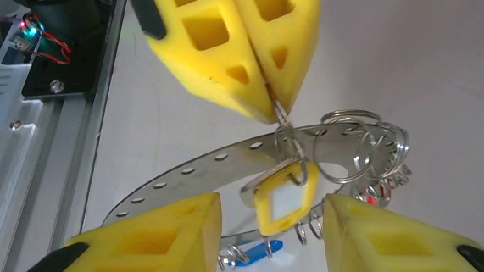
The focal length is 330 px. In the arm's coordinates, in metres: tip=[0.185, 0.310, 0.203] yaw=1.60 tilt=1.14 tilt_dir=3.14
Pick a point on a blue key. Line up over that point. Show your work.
Blue key: pixel (246, 255)
Spot straight below the gripper: below the picture
Offset right in the picture ~ -0.007 m
Offset up in the picture ~ 0.027 m
Picture right, in the arm's axes = (cos(yaw), sin(yaw)) = (cos(1.60), sin(1.60)) = (-0.029, 1.000)
Picture up, in the arm's axes = (-sin(yaw), cos(yaw)) = (-1.000, -0.029)
Move = offset right * picture right + offset up * picture up = -0.007 * (-0.029, 1.000) + 0.027 * (-1.000, -0.029) = (-0.027, -0.008) m
Target = tip + move = (0.185, 0.310) + (-0.027, -0.008) = (0.158, 0.302) m
Distance to move = sqrt((-0.027)**2 + (-0.008)**2) = 0.028 m
Lined up already (within 0.02 m)? 0.028 >= 0.02, so no
